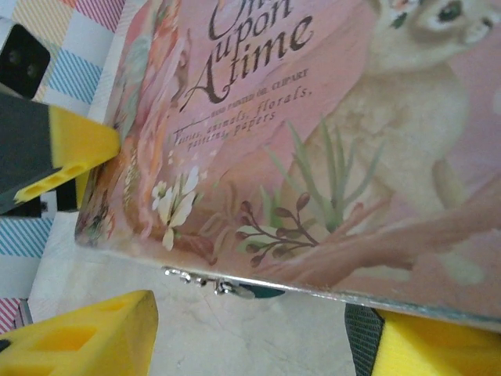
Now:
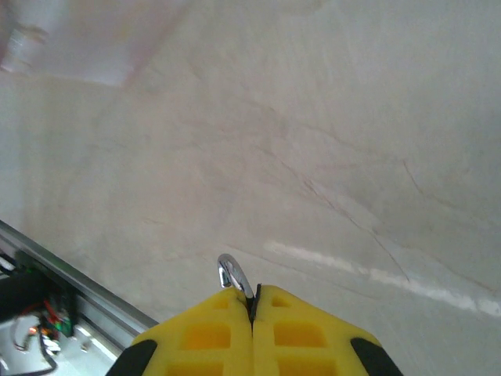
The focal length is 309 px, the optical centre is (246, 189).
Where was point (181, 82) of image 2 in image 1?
[228, 337]
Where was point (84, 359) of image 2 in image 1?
out of view
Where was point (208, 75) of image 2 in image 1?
[258, 355]
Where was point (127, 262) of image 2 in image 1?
out of view
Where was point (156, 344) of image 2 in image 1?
on the gripper
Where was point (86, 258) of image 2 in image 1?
out of view
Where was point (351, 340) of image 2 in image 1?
on the gripper
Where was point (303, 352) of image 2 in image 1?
on the gripper
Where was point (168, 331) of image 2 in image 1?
on the gripper
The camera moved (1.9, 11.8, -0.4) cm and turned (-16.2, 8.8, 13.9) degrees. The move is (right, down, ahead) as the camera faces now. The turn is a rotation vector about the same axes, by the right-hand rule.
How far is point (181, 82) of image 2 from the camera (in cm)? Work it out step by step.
In image 1: (228, 337)
Lens distortion: small
Without the rotation = (228, 337) rotated by (16.2, -8.8, -13.9) degrees = (207, 247)
Disparity in y = 247 − 82 = 165 px
Pixels from centre = 247 − 189 = 58 px
Depth = (focal length × move down − pixels from centre × move ahead) / disparity = (309 × 11.8 − 58 × (-0.4)) / 165 = (3646.2 − (-23.2)) / 165 = 3669.4 / 165 = 22.2 cm
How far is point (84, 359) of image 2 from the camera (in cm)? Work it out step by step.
In image 1: out of view, so can't triangulate
Estimated depth ≈ 38.1 cm
